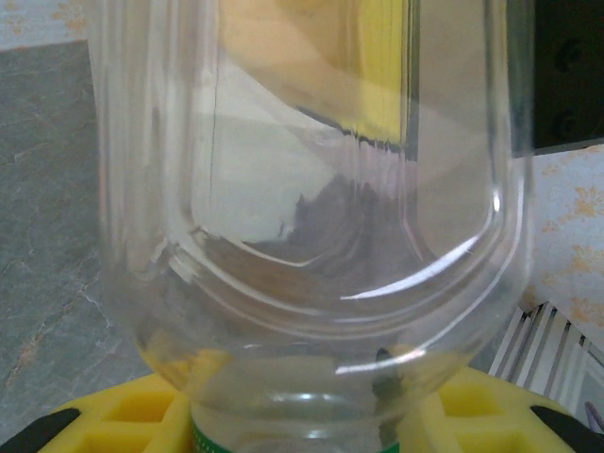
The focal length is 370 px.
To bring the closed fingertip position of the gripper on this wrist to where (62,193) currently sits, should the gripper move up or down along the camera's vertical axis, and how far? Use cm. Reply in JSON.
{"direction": "up", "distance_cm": 7.0}

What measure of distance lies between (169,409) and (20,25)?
1.854 ft

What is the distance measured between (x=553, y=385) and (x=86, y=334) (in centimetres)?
59.7

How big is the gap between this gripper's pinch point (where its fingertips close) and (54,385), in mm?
303

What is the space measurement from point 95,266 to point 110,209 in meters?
0.063

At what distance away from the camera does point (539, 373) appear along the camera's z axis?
522mm

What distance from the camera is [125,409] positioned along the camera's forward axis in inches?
2.64

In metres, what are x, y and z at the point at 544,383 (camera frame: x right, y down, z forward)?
(0.346, 0.219, 0.516)

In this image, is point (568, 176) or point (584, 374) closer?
point (568, 176)

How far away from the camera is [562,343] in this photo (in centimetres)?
57.5

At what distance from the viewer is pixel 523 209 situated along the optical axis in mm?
573

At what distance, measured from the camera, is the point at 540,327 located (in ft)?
1.885

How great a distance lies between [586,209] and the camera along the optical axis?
521mm

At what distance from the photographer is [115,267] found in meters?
0.363

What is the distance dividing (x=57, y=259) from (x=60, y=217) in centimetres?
4.7

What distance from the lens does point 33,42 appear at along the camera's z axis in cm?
47.1

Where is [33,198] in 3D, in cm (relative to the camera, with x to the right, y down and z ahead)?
(-26.7, -2.9, 37.2)

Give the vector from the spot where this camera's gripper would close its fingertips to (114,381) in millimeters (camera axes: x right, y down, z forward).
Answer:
(-160, 99, 225)

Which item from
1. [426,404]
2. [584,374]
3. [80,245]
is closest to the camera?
[426,404]

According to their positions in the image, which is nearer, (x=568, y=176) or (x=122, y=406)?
(x=122, y=406)

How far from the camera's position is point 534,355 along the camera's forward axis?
0.537 metres

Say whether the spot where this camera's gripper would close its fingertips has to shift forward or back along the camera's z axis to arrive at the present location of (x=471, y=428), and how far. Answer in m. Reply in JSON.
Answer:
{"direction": "back", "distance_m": 0.039}

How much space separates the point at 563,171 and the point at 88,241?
2.005 feet

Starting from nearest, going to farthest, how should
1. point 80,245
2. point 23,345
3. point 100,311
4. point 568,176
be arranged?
1. point 23,345
2. point 100,311
3. point 80,245
4. point 568,176

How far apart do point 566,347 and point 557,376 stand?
0.211ft

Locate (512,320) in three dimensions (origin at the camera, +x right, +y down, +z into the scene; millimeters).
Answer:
(329, 142, 562)

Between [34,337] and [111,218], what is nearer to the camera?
[34,337]
